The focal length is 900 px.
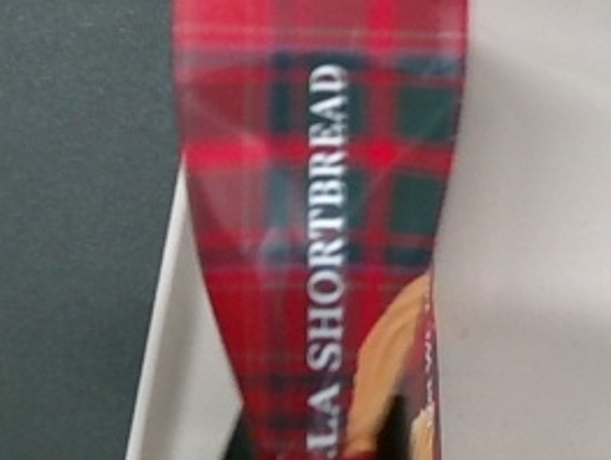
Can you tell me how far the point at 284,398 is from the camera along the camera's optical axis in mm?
112

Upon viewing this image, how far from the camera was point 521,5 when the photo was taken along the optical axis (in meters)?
0.221

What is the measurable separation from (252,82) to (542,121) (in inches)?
5.34

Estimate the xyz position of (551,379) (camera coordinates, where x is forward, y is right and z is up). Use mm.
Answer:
(227, 62, -38)

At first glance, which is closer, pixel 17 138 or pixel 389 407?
pixel 389 407

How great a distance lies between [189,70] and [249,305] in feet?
0.094

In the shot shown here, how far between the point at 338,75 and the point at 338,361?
34mm

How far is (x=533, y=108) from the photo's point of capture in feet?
0.731

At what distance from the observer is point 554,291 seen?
226 millimetres

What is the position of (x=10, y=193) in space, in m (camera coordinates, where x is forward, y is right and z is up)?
(0.222, -0.070, 0.009)

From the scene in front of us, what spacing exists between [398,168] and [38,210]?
0.138 metres

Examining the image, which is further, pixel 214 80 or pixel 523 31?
pixel 523 31

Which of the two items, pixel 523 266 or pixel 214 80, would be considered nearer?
pixel 214 80

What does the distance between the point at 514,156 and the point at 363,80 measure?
0.127 m

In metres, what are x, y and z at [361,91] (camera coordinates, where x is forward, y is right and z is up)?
(0.105, 0.007, 0.016)

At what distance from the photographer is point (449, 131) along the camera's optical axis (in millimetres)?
106

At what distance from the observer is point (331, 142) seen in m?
0.106

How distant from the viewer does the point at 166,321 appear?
0.218m

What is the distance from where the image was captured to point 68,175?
0.729 ft

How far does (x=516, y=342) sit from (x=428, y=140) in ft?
0.434

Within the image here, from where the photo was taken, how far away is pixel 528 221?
0.225 metres
